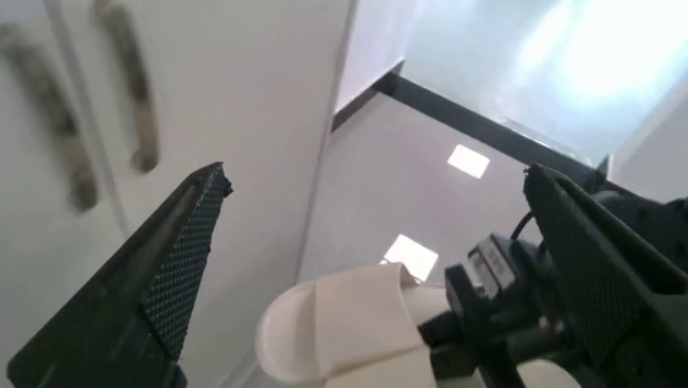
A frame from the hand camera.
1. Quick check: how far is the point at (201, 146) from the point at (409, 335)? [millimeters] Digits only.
252
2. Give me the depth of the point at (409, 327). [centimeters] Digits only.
30.4
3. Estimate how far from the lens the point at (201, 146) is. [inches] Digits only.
14.9
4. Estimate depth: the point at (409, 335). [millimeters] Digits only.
299
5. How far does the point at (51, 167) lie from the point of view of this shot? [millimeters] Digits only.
246
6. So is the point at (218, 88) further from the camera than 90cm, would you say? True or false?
false
